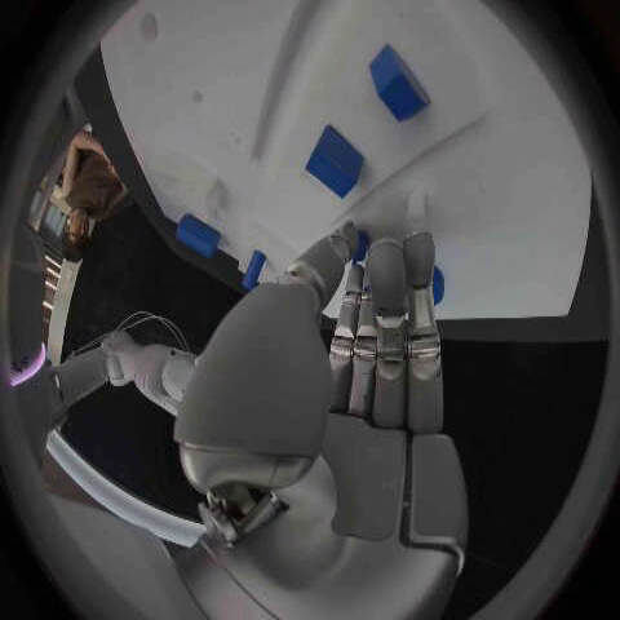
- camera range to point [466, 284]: 11.1 cm
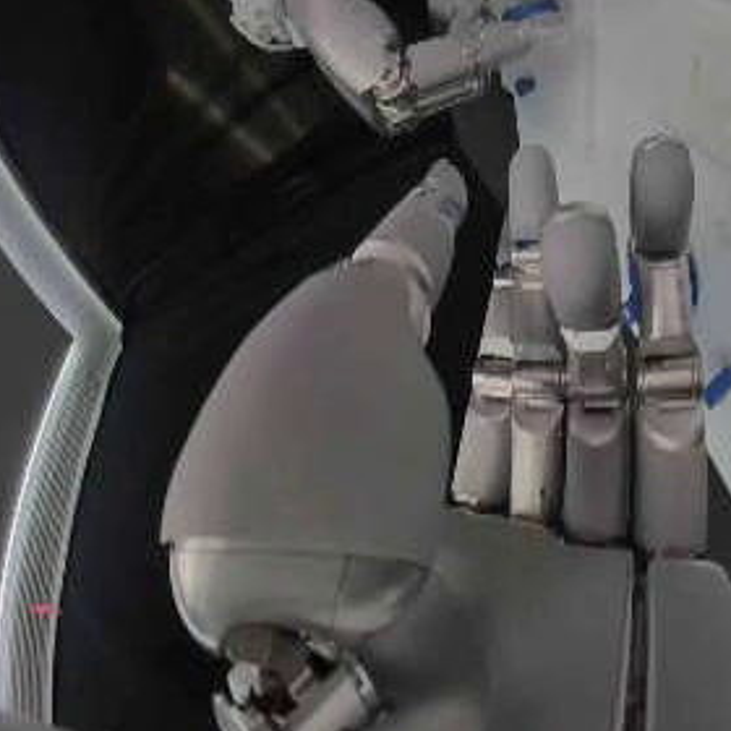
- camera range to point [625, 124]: 14.6 cm
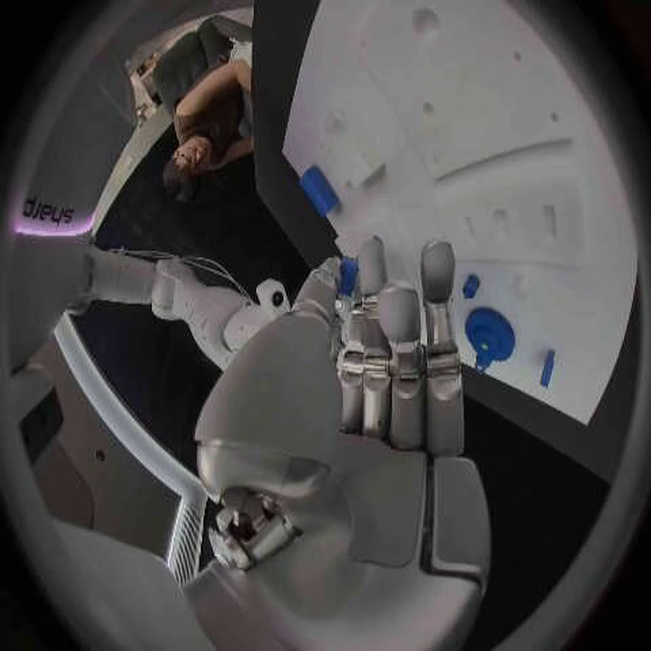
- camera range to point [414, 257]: 19.1 cm
